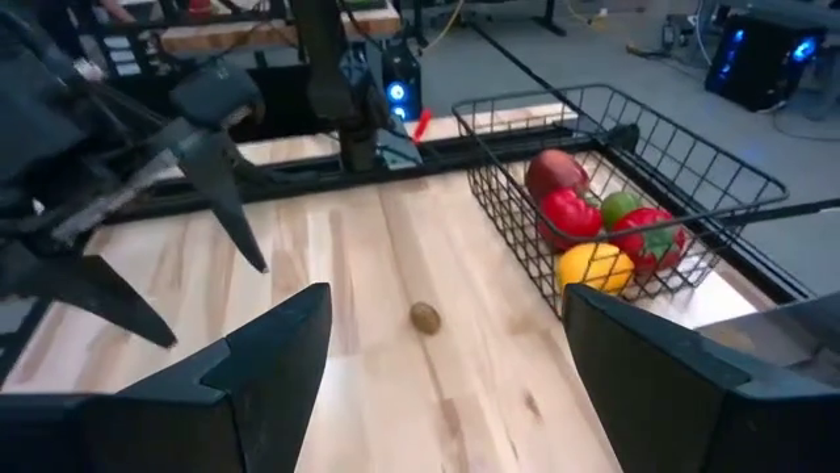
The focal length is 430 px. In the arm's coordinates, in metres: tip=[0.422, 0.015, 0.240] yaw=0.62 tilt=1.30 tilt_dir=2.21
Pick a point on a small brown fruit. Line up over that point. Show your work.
Small brown fruit: at (424, 314)
Going straight down, the gripper lands: below the picture
Gap right in the picture ≈ -0.018 m
Gap up in the picture ≈ 0.207 m
Picture right, in the arm's axes = (cos(yaw), sin(yaw)) = (cos(0.62), sin(0.62)) = (0.814, 0.581)
Picture up, in the arm's axes = (-sin(yaw), cos(yaw)) = (-0.581, 0.814)
Move = gap right * picture right + gap up * picture up = -0.018 * (0.814, 0.581) + 0.207 * (-0.581, 0.814) = (-0.135, 0.158) m
New position = tip + move = (0.422, 0.015) + (-0.135, 0.158) = (0.287, 0.173) m
Length of the move = sqrt((-0.135)^2 + 0.158^2) = 0.208 m
Lined up already (within 0.02 m)? 0.208 >= 0.02, so no
